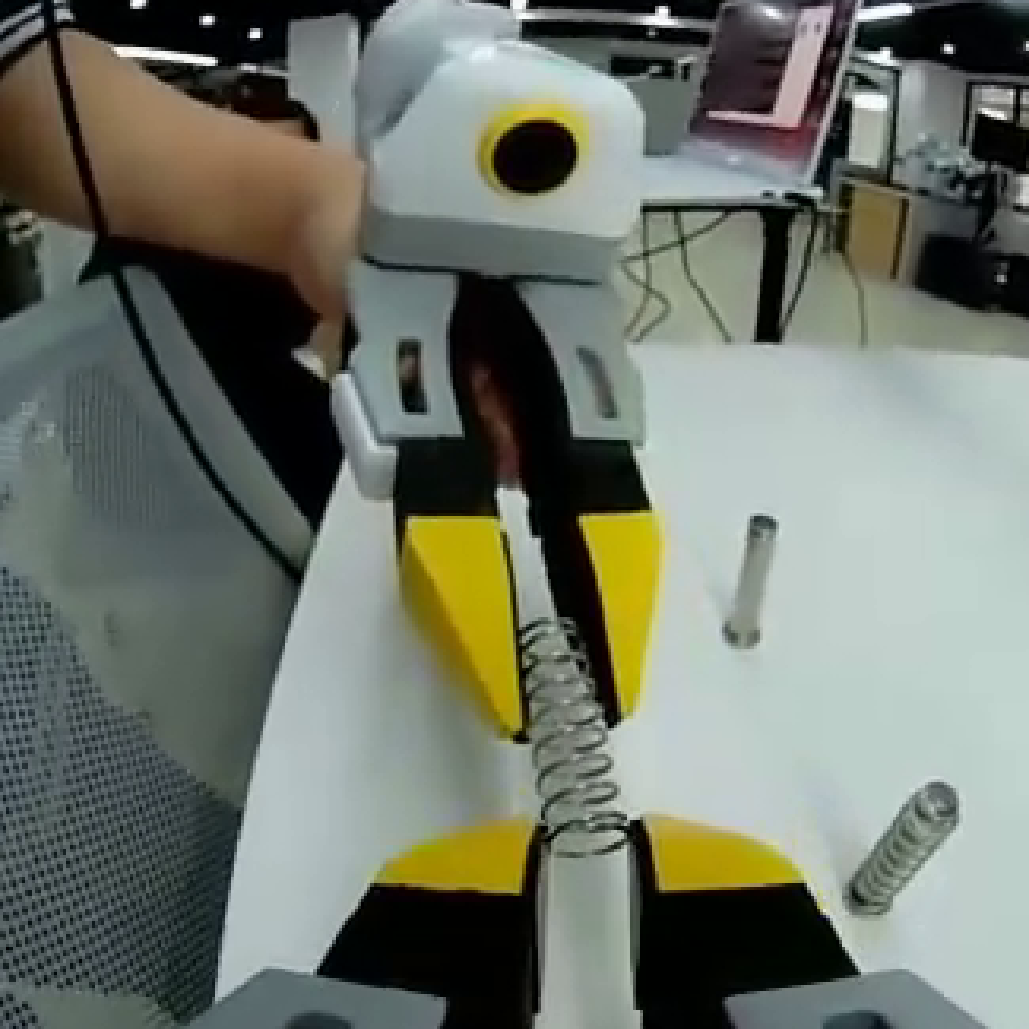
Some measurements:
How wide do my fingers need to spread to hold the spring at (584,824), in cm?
1.5cm
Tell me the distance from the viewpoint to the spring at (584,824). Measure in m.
0.126m
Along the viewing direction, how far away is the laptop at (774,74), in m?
0.595m
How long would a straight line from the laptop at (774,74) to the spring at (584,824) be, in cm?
77.6cm
